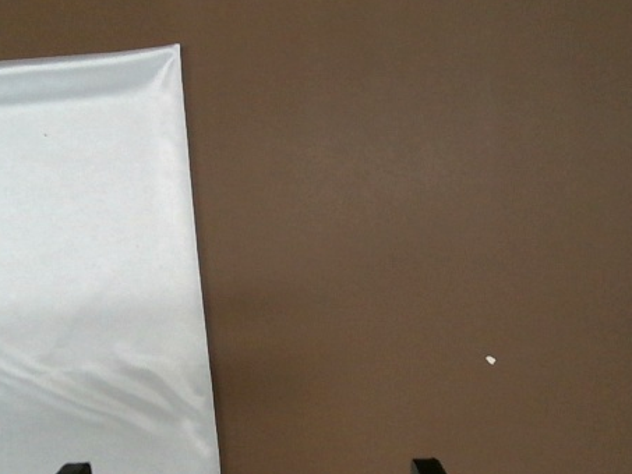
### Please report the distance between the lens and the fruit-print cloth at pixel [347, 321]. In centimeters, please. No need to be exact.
no fruit-print cloth visible

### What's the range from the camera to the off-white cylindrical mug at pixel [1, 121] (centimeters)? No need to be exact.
not found

